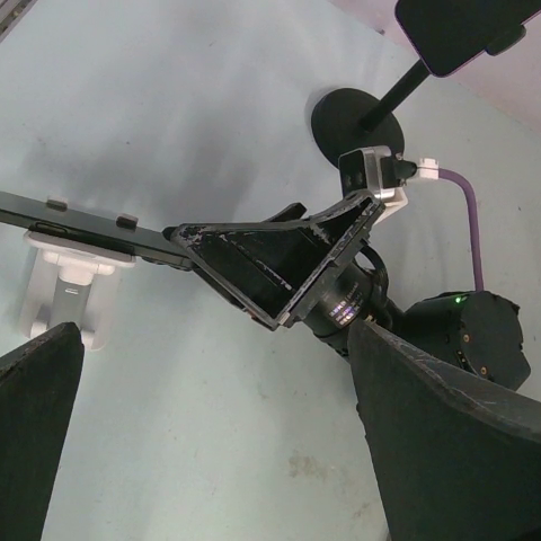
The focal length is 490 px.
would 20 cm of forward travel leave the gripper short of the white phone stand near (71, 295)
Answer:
Nope
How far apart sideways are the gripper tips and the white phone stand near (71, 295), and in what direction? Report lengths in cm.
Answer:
9.3 to the left
